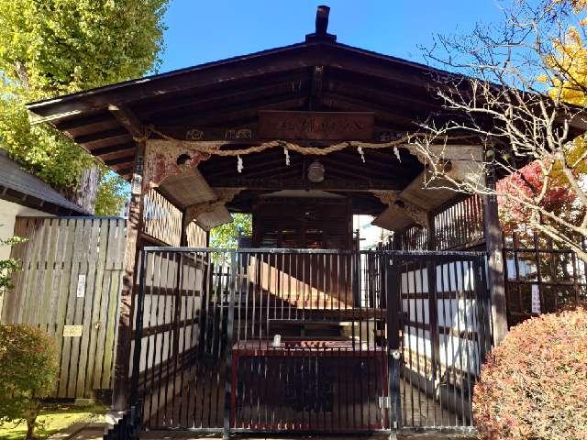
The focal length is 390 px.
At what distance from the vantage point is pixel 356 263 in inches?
402

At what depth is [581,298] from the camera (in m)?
7.23

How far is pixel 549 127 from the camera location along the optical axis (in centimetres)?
484

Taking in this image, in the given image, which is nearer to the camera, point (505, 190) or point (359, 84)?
point (359, 84)

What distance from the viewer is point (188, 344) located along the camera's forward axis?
980cm

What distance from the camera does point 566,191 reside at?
9.89 meters

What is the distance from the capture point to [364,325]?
10898mm

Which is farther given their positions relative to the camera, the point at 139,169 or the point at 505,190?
the point at 505,190

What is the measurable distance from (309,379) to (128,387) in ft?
8.63

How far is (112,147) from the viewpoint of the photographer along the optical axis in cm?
693

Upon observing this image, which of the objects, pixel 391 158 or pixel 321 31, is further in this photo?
pixel 391 158

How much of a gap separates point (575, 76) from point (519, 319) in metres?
5.71

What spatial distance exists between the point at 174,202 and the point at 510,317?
6995 millimetres

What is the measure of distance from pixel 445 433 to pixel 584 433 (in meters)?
2.38

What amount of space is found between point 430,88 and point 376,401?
5689 millimetres

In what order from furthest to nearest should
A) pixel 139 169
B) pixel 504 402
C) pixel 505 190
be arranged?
1. pixel 505 190
2. pixel 139 169
3. pixel 504 402

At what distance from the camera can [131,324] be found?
5.65 m

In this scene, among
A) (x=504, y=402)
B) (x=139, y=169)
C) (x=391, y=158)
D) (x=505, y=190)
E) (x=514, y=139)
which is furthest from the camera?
(x=505, y=190)

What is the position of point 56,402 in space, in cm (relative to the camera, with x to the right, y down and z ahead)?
(-437, 338, 719)

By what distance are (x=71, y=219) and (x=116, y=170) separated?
1346mm

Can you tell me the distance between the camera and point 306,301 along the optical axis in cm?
959

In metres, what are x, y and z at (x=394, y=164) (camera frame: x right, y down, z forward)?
(2.22, -1.22, 8.54)

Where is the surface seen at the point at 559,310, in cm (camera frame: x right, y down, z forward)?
(402, 137, 590)
